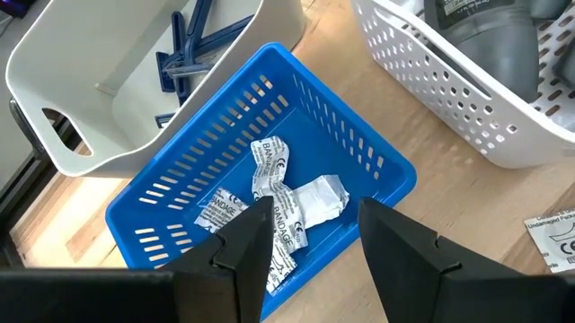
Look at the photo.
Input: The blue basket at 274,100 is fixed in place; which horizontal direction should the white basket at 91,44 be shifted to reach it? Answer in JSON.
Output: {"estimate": "right"}
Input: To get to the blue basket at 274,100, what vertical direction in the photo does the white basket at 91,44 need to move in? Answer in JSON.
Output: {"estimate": "down"}
